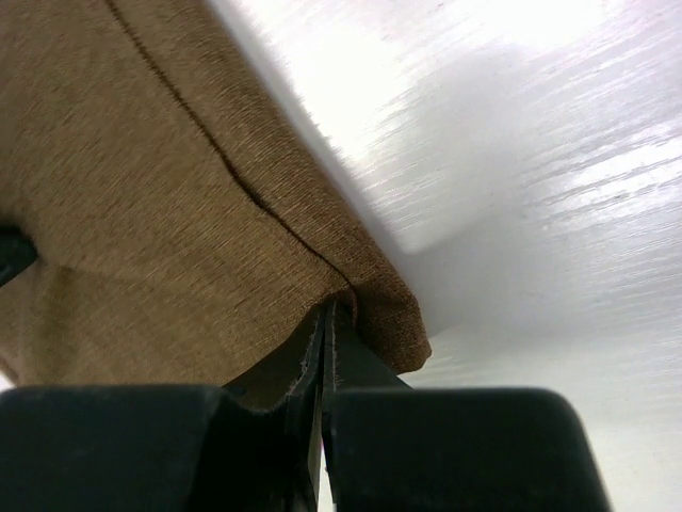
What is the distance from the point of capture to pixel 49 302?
19.8cm

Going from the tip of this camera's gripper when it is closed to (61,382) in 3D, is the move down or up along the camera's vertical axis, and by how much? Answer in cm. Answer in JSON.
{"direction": "down", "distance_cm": 4.7}

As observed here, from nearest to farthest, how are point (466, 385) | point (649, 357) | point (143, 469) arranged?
point (143, 469)
point (649, 357)
point (466, 385)

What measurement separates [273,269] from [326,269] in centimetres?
2.0

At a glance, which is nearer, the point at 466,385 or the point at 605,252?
the point at 605,252

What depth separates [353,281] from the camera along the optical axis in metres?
0.141

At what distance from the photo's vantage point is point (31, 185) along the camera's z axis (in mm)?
169

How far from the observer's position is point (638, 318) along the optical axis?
0.401 ft

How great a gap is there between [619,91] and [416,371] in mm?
105

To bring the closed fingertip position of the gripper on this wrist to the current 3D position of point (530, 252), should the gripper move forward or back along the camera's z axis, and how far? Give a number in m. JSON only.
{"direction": "back", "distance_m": 0.025}

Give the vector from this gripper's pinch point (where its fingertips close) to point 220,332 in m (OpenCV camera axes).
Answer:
(-0.045, 0.011, 0.023)

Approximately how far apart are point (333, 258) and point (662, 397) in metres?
0.111

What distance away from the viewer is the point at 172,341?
185 mm

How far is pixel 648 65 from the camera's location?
99 millimetres

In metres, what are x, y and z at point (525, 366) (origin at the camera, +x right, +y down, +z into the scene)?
(0.061, 0.036, 0.139)

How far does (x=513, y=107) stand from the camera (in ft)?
0.363

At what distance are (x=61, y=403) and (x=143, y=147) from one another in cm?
13.2

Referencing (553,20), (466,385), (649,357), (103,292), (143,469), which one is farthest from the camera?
(103,292)

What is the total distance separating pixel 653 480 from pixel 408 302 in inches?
4.07

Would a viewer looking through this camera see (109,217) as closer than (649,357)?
No

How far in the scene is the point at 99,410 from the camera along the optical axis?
0.108 ft

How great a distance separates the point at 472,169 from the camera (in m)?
0.120

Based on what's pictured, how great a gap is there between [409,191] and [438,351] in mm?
57

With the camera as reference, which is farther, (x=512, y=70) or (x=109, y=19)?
(x=109, y=19)

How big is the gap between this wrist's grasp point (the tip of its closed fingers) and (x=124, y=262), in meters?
0.087

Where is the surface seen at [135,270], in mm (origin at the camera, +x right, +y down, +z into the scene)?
(-84, 5, 169)

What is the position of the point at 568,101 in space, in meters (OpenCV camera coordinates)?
(0.058, -0.040, 0.107)
